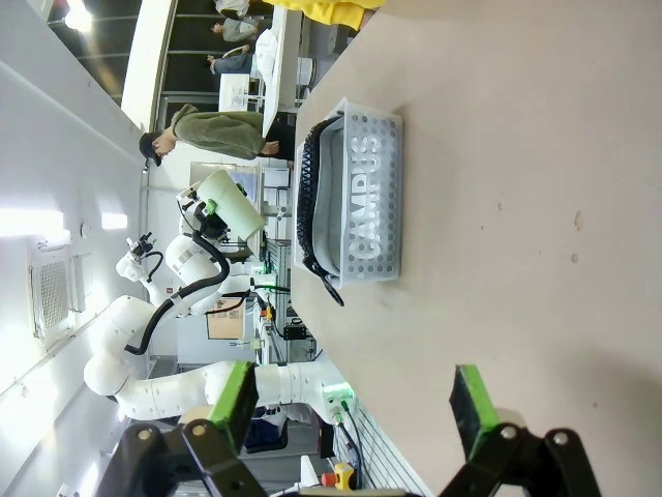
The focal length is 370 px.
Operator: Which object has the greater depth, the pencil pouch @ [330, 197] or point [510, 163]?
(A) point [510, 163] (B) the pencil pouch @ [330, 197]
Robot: B
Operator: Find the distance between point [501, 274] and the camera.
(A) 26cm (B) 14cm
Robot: A
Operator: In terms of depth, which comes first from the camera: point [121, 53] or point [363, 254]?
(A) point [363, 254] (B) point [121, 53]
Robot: A
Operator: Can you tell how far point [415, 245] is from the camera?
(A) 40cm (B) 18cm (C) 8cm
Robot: A
